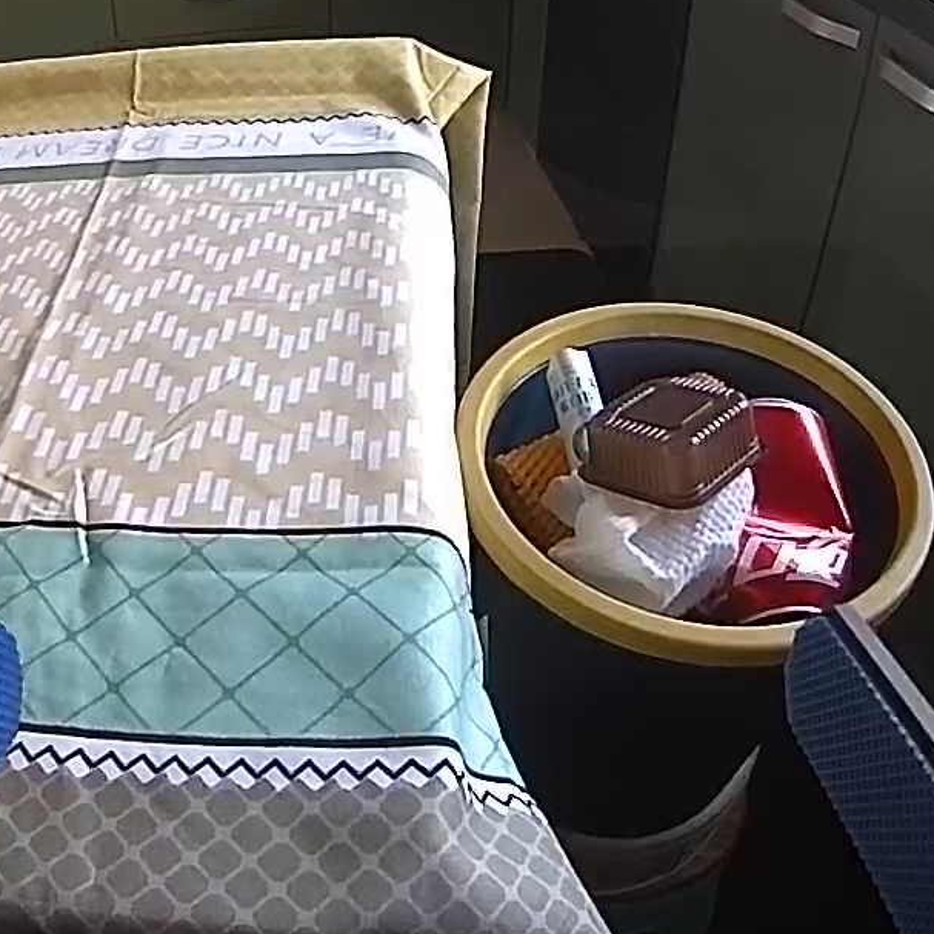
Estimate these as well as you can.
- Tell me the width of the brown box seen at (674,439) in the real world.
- 8 centimetres.
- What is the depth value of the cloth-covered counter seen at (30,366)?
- 40 centimetres.
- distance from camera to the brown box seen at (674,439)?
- 38 centimetres.
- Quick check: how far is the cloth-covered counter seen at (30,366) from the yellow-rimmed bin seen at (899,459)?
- 41 centimetres.
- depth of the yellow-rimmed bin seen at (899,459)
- 41 centimetres.
